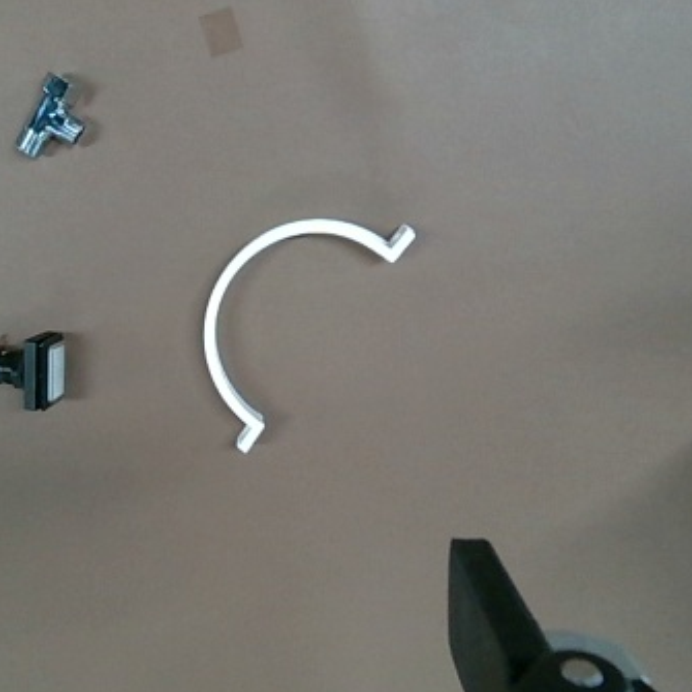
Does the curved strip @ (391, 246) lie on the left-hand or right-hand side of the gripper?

Right

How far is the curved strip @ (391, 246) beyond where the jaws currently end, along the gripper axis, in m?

0.408 m

